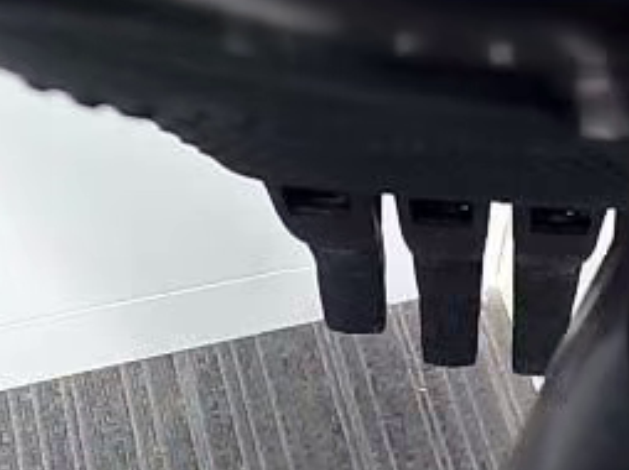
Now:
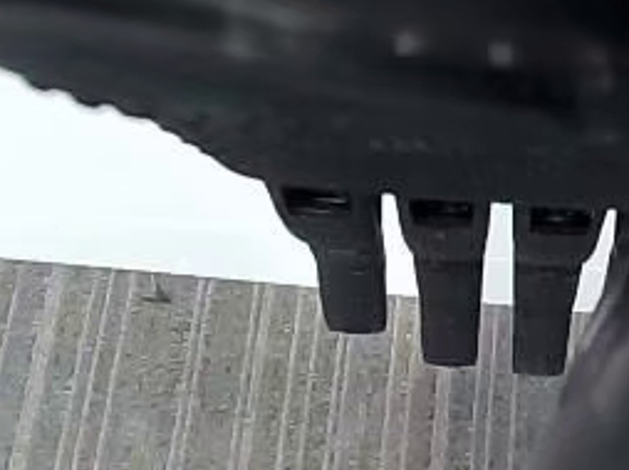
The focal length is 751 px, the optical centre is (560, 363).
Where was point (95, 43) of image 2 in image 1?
on the gripper
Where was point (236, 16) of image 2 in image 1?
on the gripper
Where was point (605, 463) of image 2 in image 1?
on the gripper
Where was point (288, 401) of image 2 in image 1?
out of view
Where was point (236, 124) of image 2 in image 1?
on the gripper
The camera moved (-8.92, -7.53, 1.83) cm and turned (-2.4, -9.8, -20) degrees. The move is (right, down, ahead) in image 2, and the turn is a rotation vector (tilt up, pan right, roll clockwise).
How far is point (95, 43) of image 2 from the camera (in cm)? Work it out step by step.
Match in image 1: it moves with the camera, so can't triangulate
Depth ≈ 5.3 cm
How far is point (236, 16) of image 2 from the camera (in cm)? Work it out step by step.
Match in image 1: it moves with the camera, so can't triangulate
Depth ≈ 5.0 cm
